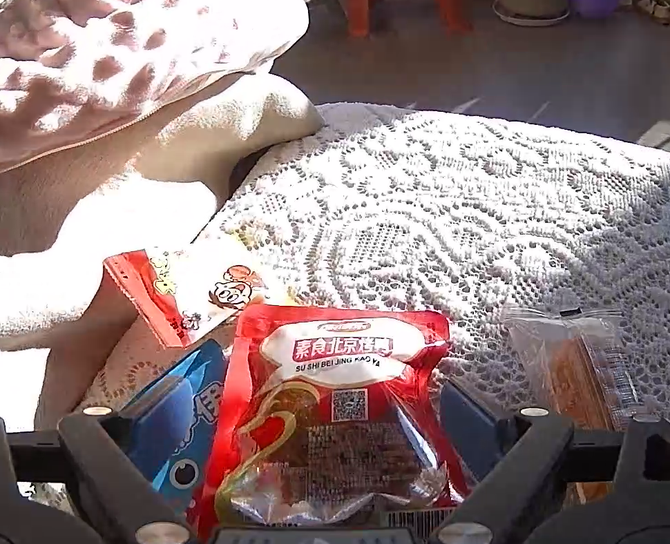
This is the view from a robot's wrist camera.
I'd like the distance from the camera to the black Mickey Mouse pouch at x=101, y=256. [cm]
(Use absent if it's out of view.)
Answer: absent
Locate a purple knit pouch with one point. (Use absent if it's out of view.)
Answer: absent
